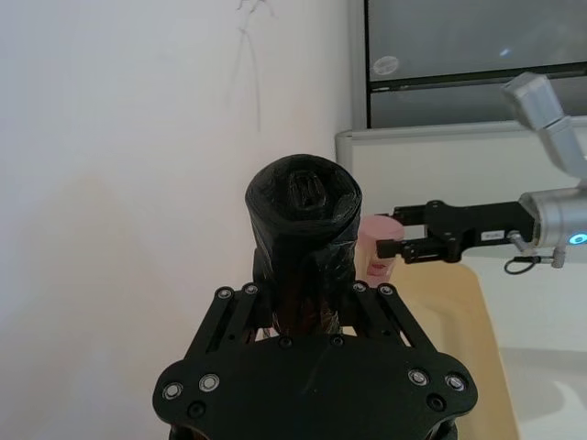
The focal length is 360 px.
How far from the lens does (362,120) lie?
1341mm

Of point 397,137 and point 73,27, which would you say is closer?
point 73,27

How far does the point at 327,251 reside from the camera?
13.8 cm

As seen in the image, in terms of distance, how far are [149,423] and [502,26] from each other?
1.454 metres

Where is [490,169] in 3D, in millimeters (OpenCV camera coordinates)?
(512, -135, 929)

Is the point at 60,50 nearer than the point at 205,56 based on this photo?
Yes

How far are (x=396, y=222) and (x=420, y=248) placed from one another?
60 millimetres

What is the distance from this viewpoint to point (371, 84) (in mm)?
1325

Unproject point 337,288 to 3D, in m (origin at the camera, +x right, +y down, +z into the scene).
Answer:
(0.018, 0.028, 0.149)

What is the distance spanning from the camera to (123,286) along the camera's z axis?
0.228 m

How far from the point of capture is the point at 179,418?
96 millimetres

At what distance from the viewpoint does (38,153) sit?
6.66 inches

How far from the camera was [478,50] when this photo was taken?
1221mm

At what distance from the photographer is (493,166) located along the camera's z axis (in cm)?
92.5

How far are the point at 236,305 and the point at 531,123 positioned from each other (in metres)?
0.290

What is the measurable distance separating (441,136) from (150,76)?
2.795 ft

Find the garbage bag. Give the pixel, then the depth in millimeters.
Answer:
[303,205], 141 millimeters

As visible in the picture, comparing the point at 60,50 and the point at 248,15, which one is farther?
the point at 248,15
